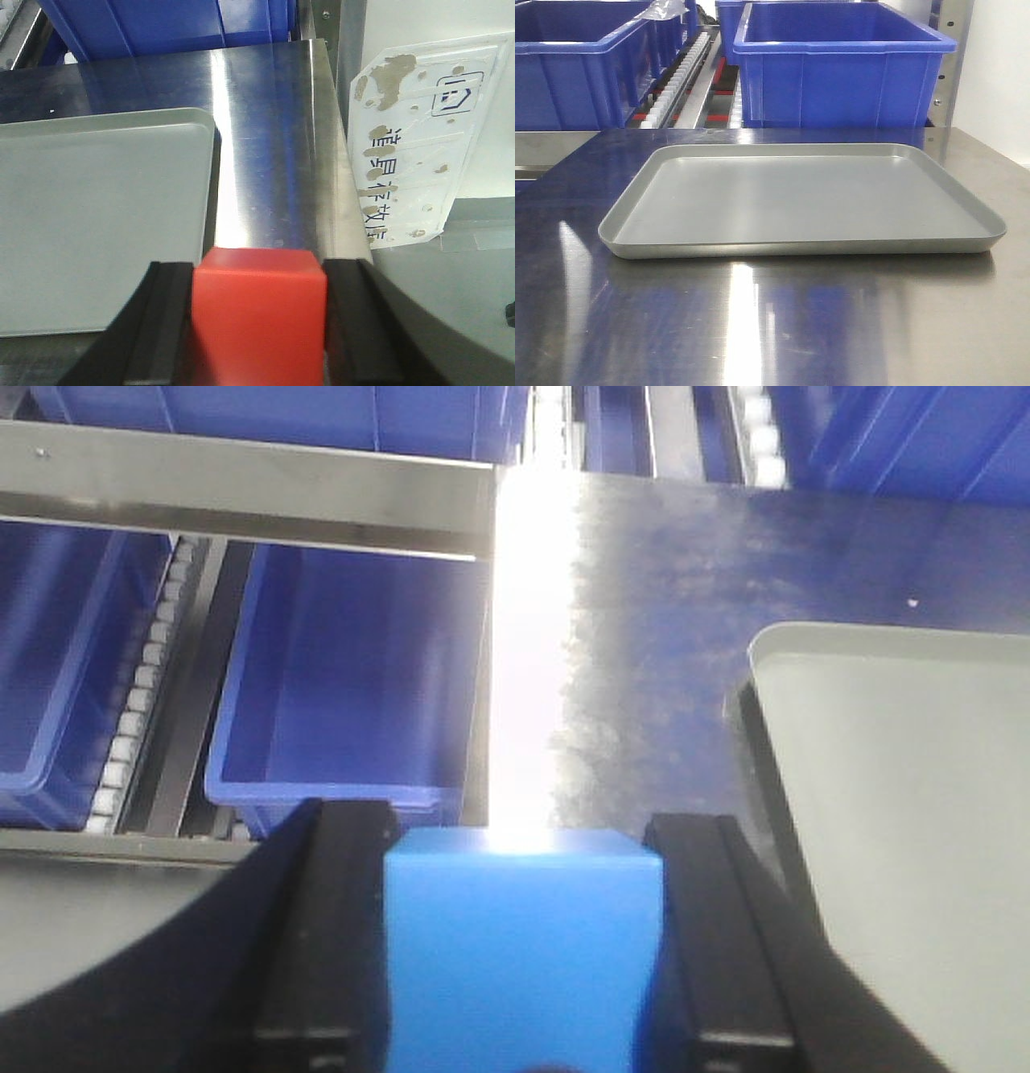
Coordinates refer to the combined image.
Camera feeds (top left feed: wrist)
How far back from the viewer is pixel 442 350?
0.227 feet

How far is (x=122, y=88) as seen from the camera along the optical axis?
518mm

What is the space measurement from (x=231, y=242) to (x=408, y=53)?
1.992 ft

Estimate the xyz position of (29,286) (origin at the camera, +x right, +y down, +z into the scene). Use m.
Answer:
(-0.184, 0.088, 0.326)

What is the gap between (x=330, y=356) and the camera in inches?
3.81

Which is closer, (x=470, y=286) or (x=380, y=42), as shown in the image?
(x=380, y=42)

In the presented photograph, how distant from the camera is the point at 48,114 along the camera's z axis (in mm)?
498

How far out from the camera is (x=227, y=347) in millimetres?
96

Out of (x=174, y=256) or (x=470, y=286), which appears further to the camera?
(x=470, y=286)

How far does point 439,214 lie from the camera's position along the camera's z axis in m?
1.118

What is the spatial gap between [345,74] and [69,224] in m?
0.631

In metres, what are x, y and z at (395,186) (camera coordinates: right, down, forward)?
(0.354, 0.021, 1.018)

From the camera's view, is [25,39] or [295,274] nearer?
[295,274]

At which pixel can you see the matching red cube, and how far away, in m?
(259,318), 0.095 m

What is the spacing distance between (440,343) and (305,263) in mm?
42

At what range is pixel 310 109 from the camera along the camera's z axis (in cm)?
44.3

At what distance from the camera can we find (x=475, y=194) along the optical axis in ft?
3.653

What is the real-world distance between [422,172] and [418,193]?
0.238ft
